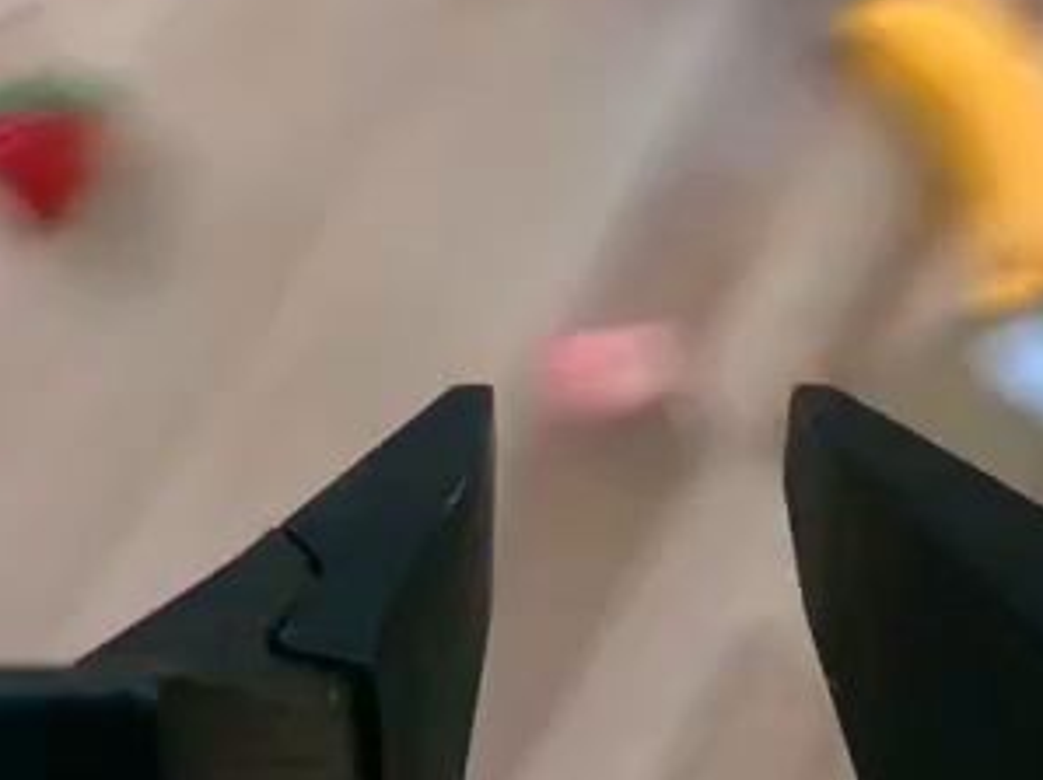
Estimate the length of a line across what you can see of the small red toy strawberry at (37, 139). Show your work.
Actual size ≈ 3.6 cm
Opposite edges: (0, 197), (75, 83)
Size in the image = sqrt((75 - 0)^2 + (197 - 83)^2) = 136 px
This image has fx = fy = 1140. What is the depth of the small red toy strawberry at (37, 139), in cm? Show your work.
Depth = focal length * actual size / size in the image = 1140 * 3.6 / 136 = 30.2 cm
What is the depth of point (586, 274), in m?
0.312
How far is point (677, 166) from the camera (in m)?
0.319
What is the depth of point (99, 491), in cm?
29.0
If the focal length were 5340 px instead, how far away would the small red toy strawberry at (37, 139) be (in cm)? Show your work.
Depth = focal length * actual size / size in the image = 5340 * 3.6 / 136 = 141.4 cm
